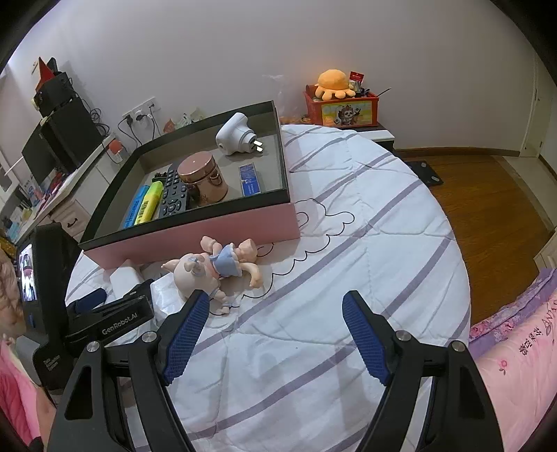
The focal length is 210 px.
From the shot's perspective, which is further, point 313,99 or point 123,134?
point 123,134

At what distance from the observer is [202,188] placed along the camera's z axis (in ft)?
0.76

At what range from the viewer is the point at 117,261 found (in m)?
0.22

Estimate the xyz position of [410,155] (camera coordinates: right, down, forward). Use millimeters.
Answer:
(998, -605, 1259)

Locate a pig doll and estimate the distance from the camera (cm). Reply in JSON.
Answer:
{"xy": [212, 269], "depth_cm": 16.9}

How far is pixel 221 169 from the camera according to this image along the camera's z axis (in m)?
0.30

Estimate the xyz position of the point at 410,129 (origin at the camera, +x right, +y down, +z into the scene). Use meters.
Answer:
(0.913, -0.732, 1.098)

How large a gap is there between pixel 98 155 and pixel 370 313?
134.5 centimetres

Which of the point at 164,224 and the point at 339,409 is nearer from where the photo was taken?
the point at 339,409

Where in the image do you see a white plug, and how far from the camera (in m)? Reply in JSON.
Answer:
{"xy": [235, 136], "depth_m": 0.279}

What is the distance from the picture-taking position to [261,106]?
0.30 m

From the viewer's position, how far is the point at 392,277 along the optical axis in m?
0.15

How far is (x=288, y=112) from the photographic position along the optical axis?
3.145 feet

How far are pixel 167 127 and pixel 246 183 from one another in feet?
3.36

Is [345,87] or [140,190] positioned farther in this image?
[345,87]

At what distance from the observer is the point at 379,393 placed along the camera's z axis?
10.4 cm

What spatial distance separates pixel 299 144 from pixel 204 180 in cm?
15.5

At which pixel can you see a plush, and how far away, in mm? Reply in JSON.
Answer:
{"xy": [334, 83], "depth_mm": 749}

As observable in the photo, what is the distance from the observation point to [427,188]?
206mm

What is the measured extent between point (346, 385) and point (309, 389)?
25 millimetres
